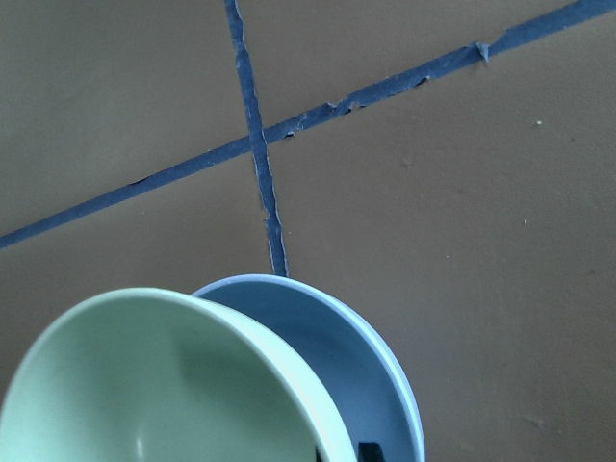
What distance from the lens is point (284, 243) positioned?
0.821ft

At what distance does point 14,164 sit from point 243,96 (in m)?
0.227

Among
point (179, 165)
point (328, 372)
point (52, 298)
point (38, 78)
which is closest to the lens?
point (328, 372)

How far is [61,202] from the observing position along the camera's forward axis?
338 mm

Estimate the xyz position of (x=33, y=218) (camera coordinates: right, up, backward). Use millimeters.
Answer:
(-218, 8, -351)

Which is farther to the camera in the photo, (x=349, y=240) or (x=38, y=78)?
(x=38, y=78)

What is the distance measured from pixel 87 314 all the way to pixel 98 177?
7.15 inches

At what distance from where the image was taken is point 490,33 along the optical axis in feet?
0.690

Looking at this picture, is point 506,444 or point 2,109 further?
point 2,109

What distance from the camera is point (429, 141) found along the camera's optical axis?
0.219m

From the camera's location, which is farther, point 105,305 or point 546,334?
point 546,334

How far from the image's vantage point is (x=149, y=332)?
175mm

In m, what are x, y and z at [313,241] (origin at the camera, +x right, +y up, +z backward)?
(0.002, -0.006, -0.242)

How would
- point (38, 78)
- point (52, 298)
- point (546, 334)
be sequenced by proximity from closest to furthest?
point (546, 334), point (52, 298), point (38, 78)

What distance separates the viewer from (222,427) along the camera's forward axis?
0.602 feet

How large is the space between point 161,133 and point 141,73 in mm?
50

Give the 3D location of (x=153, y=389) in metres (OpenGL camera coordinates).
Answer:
(-0.065, -0.067, -0.186)

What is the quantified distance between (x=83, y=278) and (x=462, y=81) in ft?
0.919

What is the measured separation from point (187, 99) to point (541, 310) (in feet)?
0.779

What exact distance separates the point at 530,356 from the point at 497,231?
0.184 ft

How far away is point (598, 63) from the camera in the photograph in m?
0.189

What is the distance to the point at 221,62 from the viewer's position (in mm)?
280

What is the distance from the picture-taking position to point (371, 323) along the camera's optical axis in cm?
22.4
